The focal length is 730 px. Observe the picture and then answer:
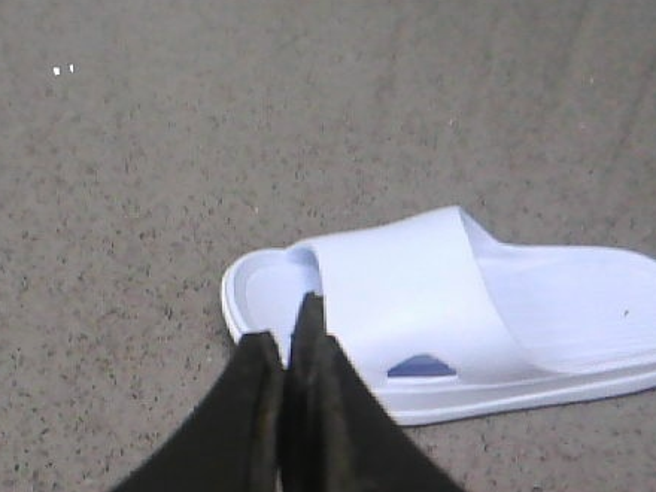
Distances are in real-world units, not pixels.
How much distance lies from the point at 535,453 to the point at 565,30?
0.439m

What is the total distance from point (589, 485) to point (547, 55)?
394 millimetres

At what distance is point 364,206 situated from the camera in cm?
45.4

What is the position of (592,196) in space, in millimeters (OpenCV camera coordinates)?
(169, -32, 477)

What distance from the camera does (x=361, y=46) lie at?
23.87 inches

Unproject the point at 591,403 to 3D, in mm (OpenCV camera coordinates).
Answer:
(125, 75, 359)

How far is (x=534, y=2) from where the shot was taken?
0.694 metres

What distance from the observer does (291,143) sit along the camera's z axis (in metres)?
0.498

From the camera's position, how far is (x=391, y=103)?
0.543 m

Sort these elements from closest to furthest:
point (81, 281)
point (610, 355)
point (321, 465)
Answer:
point (321, 465) < point (610, 355) < point (81, 281)

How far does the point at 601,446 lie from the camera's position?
343 millimetres

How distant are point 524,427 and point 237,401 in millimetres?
279

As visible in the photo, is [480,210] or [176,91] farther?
[176,91]

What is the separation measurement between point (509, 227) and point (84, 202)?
25.8cm

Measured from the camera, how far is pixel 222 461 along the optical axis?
79mm

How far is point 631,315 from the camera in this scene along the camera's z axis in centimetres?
37.7

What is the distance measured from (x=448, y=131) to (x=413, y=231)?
0.184 meters

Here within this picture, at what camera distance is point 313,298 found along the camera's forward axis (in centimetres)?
13.5

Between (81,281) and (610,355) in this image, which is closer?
(610,355)

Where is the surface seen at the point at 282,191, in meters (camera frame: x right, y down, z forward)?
(-0.029, -0.034, 0.458)

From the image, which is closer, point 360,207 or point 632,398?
point 632,398

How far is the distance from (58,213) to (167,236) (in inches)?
2.70

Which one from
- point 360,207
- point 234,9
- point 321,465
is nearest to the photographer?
point 321,465
